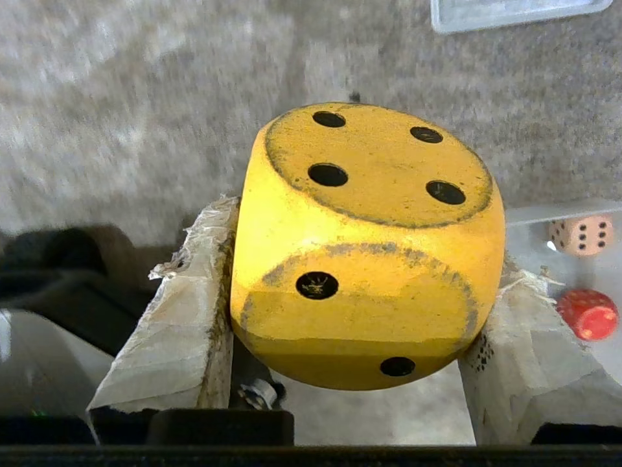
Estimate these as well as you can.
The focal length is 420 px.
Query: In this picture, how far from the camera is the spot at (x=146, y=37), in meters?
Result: Approx. 0.476 meters
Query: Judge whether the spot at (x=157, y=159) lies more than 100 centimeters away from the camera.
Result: No
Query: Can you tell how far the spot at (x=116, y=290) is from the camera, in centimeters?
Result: Approx. 37.9 centimeters
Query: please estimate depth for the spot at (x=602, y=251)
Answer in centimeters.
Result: Approx. 50.1 centimeters
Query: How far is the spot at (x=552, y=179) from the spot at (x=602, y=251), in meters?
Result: Approx. 0.104 meters
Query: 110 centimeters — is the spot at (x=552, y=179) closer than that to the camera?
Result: Yes
